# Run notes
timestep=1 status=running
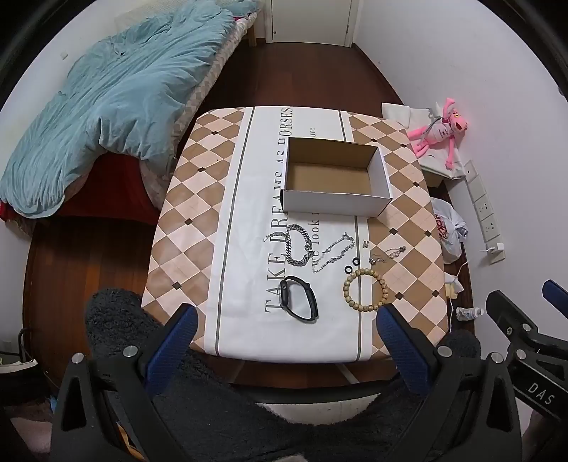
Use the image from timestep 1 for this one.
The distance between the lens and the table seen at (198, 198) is 39 cm.
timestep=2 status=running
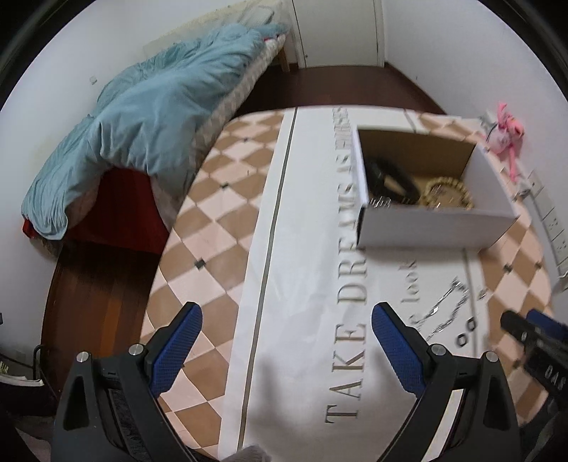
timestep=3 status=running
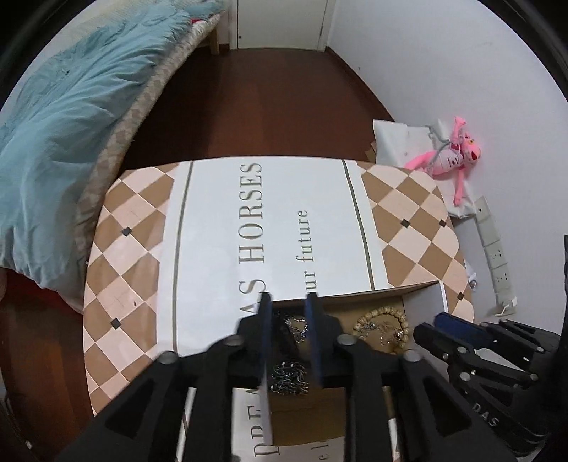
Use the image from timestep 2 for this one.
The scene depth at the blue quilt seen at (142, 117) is 28 cm.
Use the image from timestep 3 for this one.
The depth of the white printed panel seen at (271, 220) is 26 cm.
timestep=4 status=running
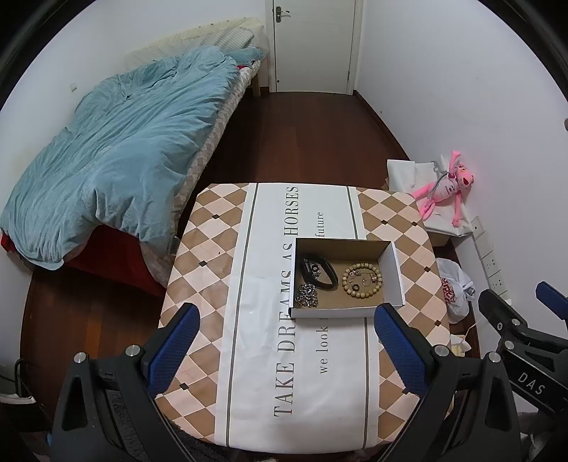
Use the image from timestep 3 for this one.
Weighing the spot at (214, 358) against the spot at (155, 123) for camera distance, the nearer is the spot at (214, 358).
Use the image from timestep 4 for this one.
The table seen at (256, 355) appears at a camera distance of 32 cm.
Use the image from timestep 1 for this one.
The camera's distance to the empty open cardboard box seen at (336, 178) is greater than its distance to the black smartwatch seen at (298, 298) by 8 cm.
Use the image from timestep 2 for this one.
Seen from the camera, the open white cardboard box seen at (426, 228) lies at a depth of 17 cm.
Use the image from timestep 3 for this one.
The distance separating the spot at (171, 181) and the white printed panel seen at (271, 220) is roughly 16 cm.
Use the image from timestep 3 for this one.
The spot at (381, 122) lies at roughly 76 cm from the camera.
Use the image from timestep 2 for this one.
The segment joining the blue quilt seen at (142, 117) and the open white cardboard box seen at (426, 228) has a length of 46 cm.
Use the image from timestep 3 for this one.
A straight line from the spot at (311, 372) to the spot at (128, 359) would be 21 cm long.
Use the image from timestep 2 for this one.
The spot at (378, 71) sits 157 cm from the camera.
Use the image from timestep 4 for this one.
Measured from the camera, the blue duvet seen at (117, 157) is 38 cm away.
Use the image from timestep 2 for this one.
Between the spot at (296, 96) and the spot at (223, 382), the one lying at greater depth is the spot at (296, 96).
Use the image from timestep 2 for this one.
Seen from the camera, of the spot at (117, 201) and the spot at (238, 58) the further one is the spot at (238, 58).
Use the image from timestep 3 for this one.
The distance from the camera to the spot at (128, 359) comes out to 17 cm.
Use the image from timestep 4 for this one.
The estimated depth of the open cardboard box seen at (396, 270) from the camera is 33 cm.
